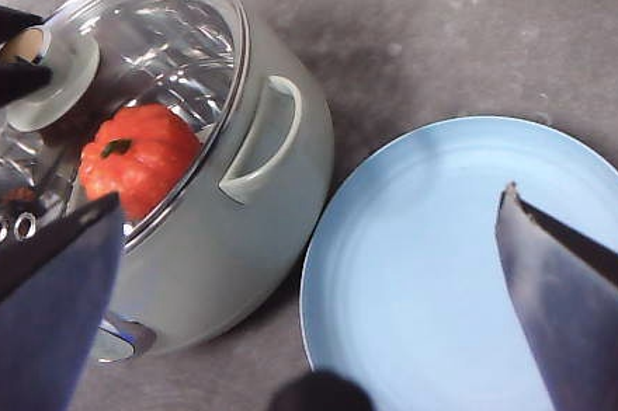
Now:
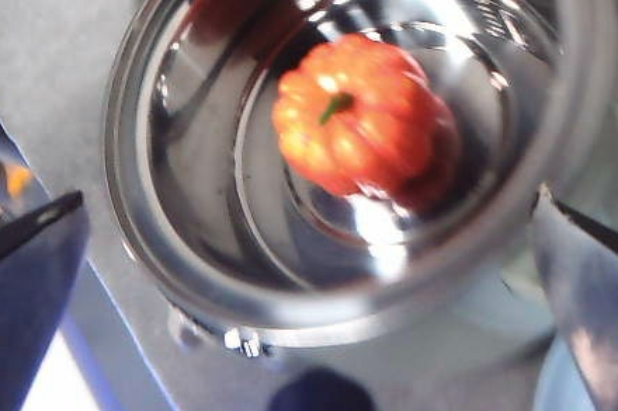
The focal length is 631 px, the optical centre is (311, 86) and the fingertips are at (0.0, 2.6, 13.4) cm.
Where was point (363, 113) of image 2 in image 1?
[138, 148]
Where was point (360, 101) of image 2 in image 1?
[134, 142]
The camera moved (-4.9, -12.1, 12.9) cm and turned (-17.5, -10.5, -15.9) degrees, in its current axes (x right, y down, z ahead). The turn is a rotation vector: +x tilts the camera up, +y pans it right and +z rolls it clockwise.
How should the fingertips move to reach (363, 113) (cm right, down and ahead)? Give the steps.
In image 1: (138, 148)
Lens distortion: small
With the camera's turn undone = (138, 148) rotated by (17.5, 10.5, 15.9) degrees = (271, -78)
Shift in y = -78 − 113 = -191 px
Pixels from centre = -78 − 86 = -164 px
Depth = (focal length × move down − pixels from centre × move ahead) / shift = (631 × (-12.1) − (-164) × 12.9) / (-191) = (-7635.1 − (-2115.6)) / (-191) = -5519.5 / (-191) = 28.9 cm
Right of the camera = (x − centre x) × depth / focal length = (363 − 311) × 28.9 / 631 = 2.4 cm
Down from the camera = (y − centre y) × depth / focal length = (113 − 86) × 28.9 / 631 = 1.2 cm
Offset = (right, down, depth) − fingertips = (2.4, 1.2, 28.9) − (0.0, 2.6, 13.4) = (2.4, -1.4, 15.5) cm
Between the fingers? no
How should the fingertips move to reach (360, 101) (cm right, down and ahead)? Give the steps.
In image 1: (134, 142)
Lens distortion: small
With the camera's turn undone = (134, 142) rotated by (17.5, 10.5, 15.9) degrees = (268, -85)
Shift in y = -85 − 101 = -186 px
Pixels from centre = -85 − 86 = -171 px
Depth = (focal length × move down − pixels from centre × move ahead) / shift = (631 × (-12.1) − (-171) × 12.9) / (-186) = (-7635.1 − (-2205.9)) / (-186) = -5429.2 / (-186) = 29.2 cm
Right of the camera = (x − centre x) × depth / focal length = (360 − 311) × 29.2 / 631 = 2.3 cm
Down from the camera = (y − centre y) × depth / focal length = (101 − 86) × 29.2 / 631 = 0.7 cm
Offset = (right, down, depth) − fingertips = (2.3, 0.7, 29.2) − (0.0, 2.6, 13.4) = (2.3, -1.9, 15.8) cm
Between the fingers? no
